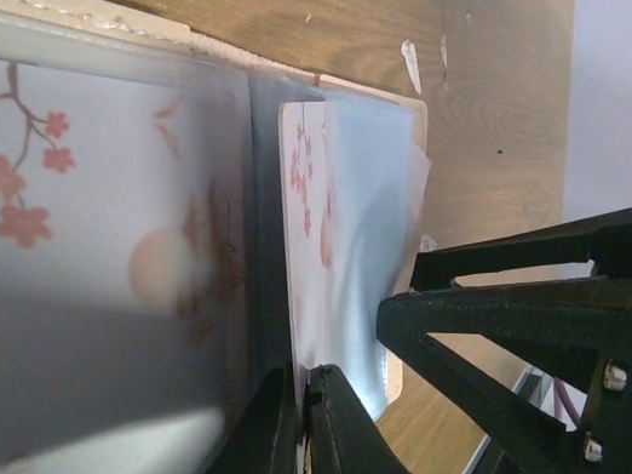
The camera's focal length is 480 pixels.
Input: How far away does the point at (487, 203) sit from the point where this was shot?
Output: 0.268 meters
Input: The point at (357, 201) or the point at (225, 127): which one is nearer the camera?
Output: The point at (225, 127)
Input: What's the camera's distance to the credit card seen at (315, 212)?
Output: 0.109 meters
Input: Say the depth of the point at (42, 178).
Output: 0.067 meters
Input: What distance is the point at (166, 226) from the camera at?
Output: 0.084 meters
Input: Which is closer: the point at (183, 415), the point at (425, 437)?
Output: The point at (183, 415)
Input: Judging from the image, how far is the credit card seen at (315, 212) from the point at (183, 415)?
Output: 0.051 meters
